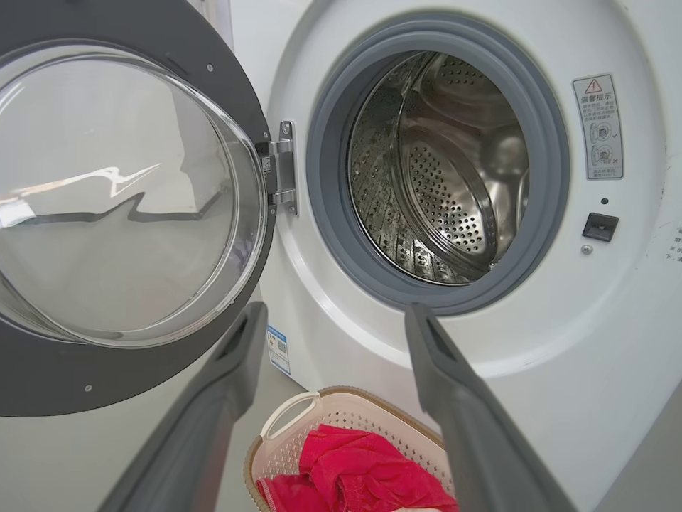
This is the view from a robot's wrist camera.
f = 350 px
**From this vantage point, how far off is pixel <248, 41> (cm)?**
roughly 50.9 centimeters

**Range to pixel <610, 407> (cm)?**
roughly 32.8 centimeters

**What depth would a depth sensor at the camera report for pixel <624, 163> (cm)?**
roughly 29.0 centimeters

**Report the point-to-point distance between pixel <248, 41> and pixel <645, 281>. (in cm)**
roughly 54.6 centimeters

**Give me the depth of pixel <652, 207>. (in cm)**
roughly 28.0 centimeters

